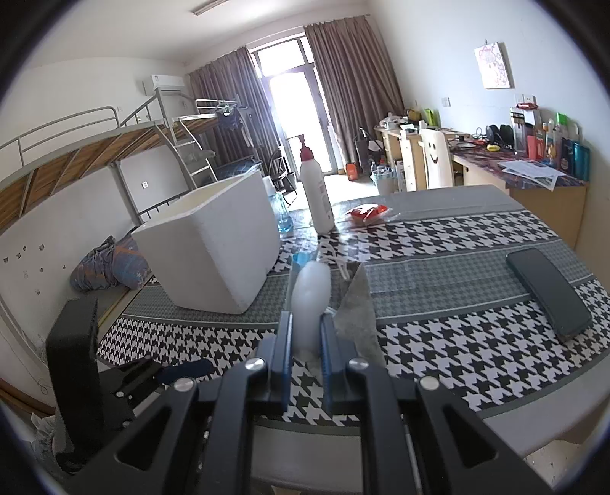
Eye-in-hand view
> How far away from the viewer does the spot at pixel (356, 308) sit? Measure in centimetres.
Looks like 26 centimeters.
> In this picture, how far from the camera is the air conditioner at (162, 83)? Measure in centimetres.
It's about 226 centimeters away.
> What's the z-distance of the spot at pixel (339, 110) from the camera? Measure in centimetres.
Looks like 310 centimeters.
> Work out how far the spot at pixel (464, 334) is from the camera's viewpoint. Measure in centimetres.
I'd say 20 centimeters.
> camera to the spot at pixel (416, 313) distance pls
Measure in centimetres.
It's 24 centimeters away.
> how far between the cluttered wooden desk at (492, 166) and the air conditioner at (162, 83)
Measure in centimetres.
Around 405 centimeters, point to point.
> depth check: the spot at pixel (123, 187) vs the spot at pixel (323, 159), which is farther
The spot at pixel (323, 159) is the more distant one.
